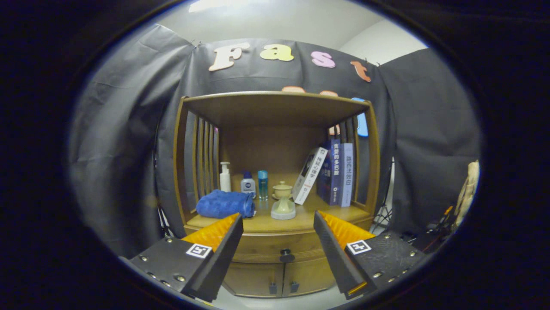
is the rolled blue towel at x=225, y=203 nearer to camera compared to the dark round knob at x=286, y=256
no
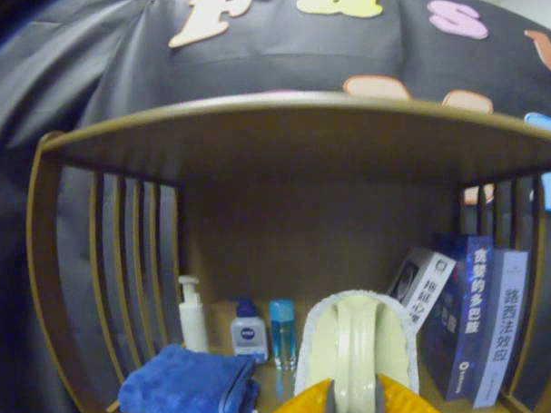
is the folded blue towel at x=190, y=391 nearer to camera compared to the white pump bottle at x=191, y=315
yes
